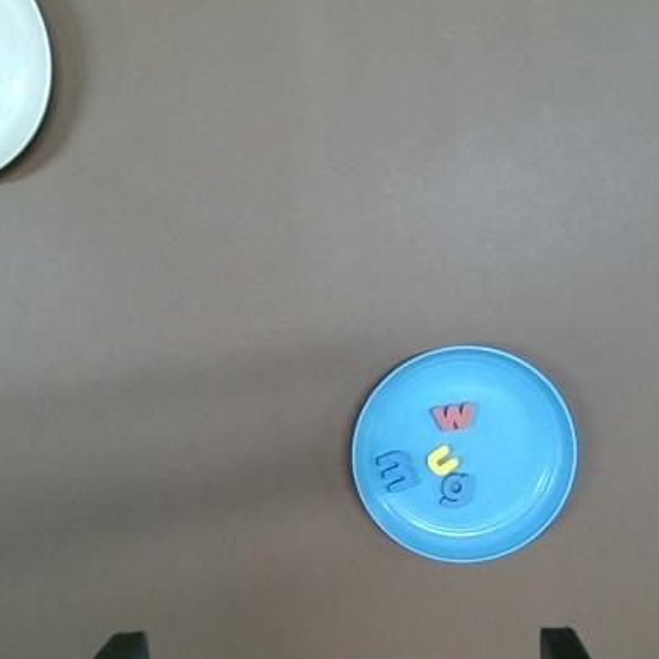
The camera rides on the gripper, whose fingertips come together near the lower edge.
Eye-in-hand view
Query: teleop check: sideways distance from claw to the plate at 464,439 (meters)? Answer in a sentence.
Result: That's 0.082 m right.
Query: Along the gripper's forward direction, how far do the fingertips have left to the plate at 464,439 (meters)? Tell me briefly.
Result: 0.435 m in the pointing direction.
